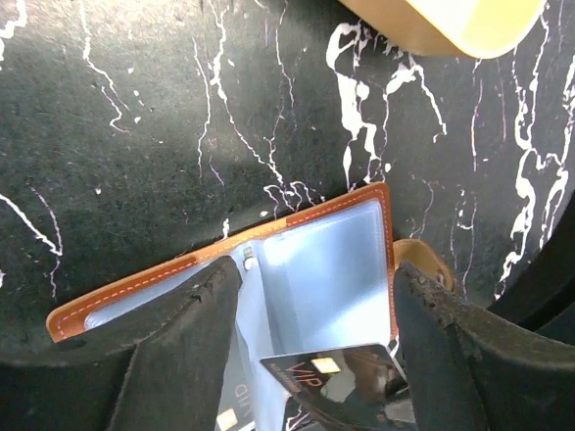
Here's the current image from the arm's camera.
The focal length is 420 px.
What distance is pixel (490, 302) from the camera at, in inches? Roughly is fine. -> Close to 12 in.
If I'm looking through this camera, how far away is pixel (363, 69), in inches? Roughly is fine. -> About 8 in from the camera.
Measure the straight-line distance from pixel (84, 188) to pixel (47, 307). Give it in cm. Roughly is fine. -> 5 cm or so.
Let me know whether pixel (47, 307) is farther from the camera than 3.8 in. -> Yes.
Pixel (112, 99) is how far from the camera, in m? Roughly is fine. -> 0.15 m from the camera.
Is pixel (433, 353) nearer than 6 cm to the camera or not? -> No.
